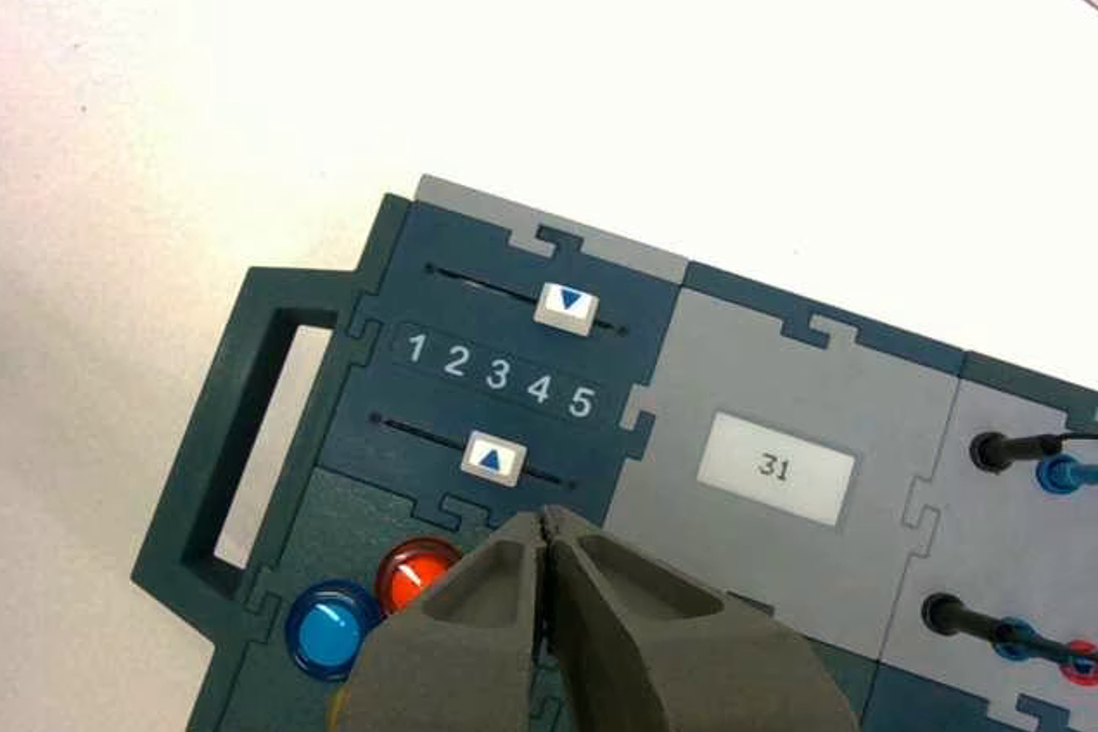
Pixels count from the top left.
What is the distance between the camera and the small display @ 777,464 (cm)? It's about 24.5 cm away.
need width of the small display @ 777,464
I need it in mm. Around 25 mm, I'd say.
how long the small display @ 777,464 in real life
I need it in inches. Somewhere around 1.9 in.
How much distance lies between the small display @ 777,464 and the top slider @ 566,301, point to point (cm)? Roughly 8.9 cm.
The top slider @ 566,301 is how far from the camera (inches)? About 9.4 in.
